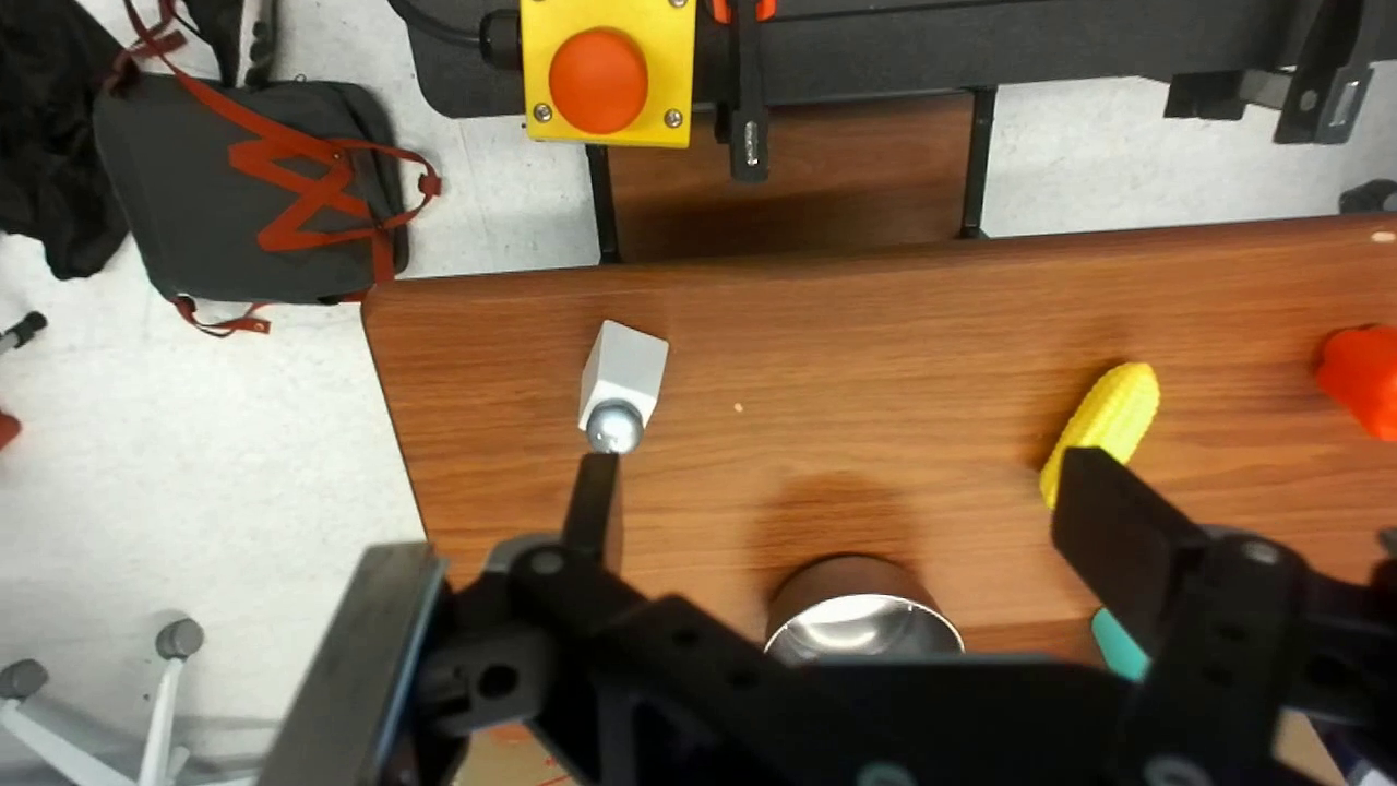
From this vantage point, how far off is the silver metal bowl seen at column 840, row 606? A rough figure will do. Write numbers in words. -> fifty centimetres
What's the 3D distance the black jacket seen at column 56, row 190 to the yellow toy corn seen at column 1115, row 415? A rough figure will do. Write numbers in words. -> one hundred twenty-three centimetres
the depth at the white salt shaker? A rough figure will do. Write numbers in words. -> thirty-six centimetres
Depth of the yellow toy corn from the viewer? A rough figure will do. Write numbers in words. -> forty centimetres
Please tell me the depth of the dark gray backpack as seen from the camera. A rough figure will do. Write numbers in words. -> one hundred one centimetres
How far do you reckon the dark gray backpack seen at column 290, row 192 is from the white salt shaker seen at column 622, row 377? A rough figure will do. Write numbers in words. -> eighty-five centimetres
